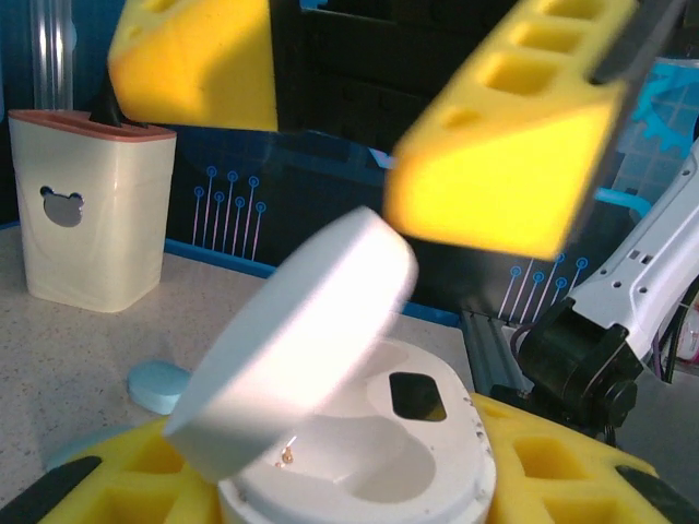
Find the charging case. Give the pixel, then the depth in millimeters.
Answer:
(360, 460), 58 millimeters

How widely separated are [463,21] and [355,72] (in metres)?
0.044

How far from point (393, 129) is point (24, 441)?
35.2 centimetres

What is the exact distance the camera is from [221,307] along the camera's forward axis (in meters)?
0.553

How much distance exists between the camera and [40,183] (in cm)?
43.1

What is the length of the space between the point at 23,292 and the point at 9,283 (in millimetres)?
29

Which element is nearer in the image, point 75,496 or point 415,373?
point 75,496

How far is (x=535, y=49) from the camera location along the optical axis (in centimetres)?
7.4

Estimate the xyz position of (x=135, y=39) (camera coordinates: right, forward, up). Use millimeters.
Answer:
(-54, 106, 56)

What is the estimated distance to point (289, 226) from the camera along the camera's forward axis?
712mm

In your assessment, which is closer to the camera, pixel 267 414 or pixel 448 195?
pixel 267 414

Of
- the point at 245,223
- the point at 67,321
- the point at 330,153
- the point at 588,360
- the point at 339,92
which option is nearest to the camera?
the point at 339,92

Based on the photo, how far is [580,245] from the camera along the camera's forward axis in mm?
646

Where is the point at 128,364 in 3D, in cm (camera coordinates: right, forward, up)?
(-21.6, 41.3, -10.0)

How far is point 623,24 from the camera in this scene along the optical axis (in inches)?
2.88

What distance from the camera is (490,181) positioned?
0.068 m

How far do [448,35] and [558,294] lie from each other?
2.095 feet

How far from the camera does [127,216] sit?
456 mm
